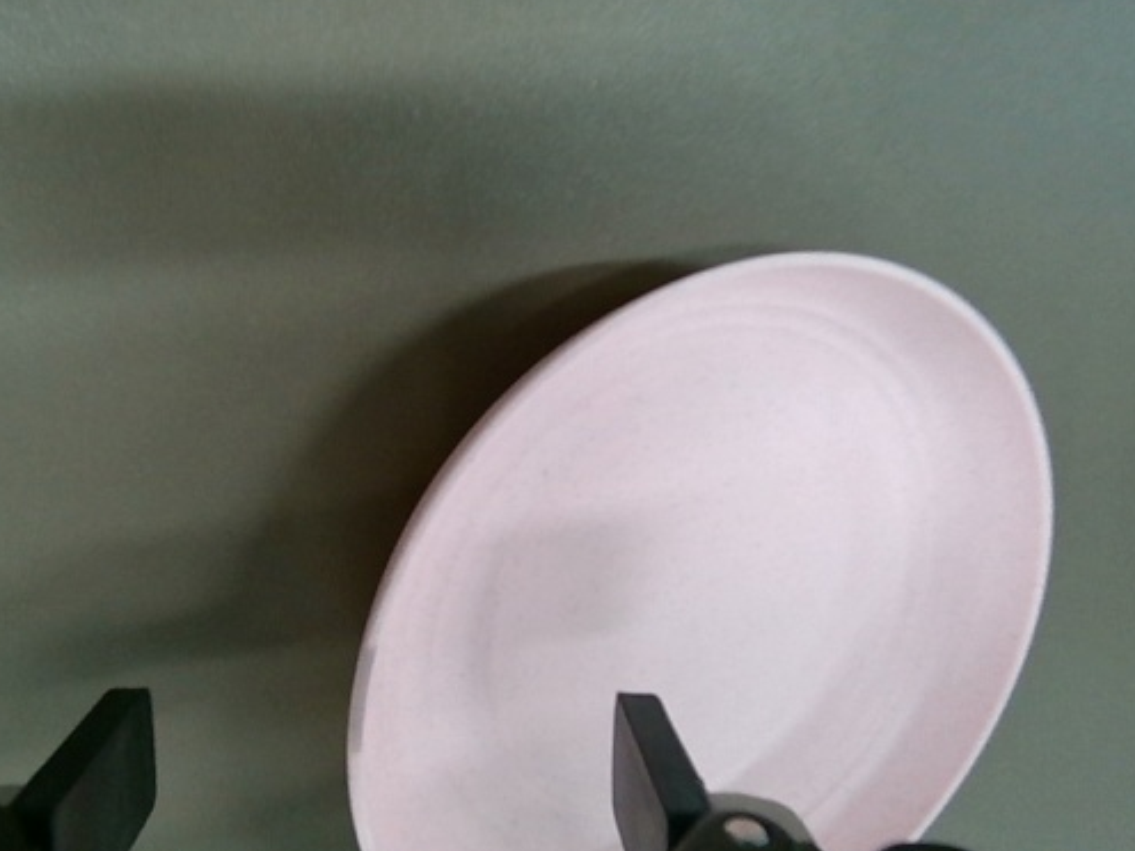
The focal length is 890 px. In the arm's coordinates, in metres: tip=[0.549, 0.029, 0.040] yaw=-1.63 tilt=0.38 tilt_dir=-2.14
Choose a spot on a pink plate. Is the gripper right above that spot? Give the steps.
Pink plate: pixel (728, 550)
Where the gripper would land: (364, 716)
Offset right in the picture ≈ 0.106 m
Offset up in the picture ≈ 0.007 m
Picture right, in the arm's axes = (cos(yaw), sin(yaw)) = (cos(-1.63), sin(-1.63)) = (-0.059, -0.998)
Picture up, in the arm's axes = (-sin(yaw), cos(yaw)) = (0.998, -0.059)
Move = offset right × picture right + offset up × picture up = 0.106 × (-0.059, -0.998) + 0.007 × (0.998, -0.059) = (0.001, -0.106) m
New position = tip + move = (0.549, 0.029) + (0.001, -0.106) = (0.550, -0.077) m
Length of the move = √(0.001² + (-0.106)²) = 0.106 m
Lined up (within 0.02 m)? 0.106 ≥ 0.02, so no
